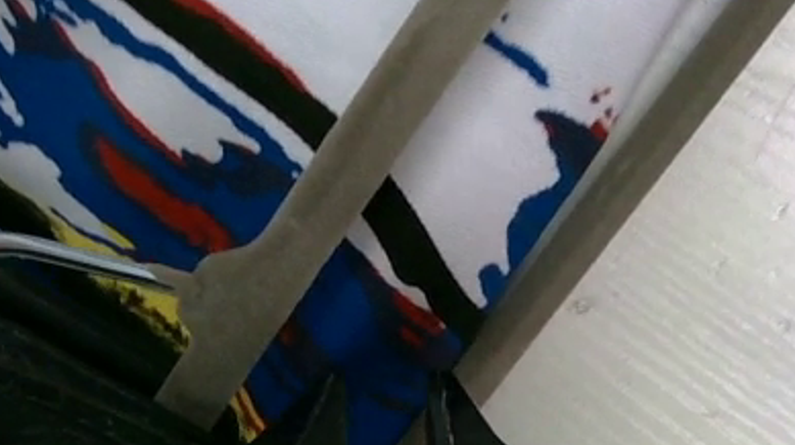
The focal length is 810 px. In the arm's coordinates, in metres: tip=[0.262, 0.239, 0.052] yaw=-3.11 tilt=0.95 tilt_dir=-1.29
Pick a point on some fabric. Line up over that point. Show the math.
Fabric: at (117, 3)
Spot straight below the gripper: (392, 388)
Offset right in the picture ≈ -0.054 m
Offset up in the picture ≈ 0.078 m
Picture right, in the arm's axes = (cos(yaw), sin(yaw)) = (cos(-3.11), sin(-3.11)) = (-1.000, -0.032)
Picture up, in the arm's axes = (-sin(yaw), cos(yaw)) = (0.032, -1.000)
Move = offset right * picture right + offset up * picture up = -0.054 * (-1.000, -0.032) + 0.078 * (0.032, -1.000) = (0.056, -0.076) m
Goal = tip + move = (0.262, 0.239) + (0.056, -0.076) = (0.318, 0.163) m
Length of the move = sqrt(0.056^2 + (-0.076)^2) = 0.094 m
Already lined up (within 0.02 m)? 0.094 >= 0.02, so no
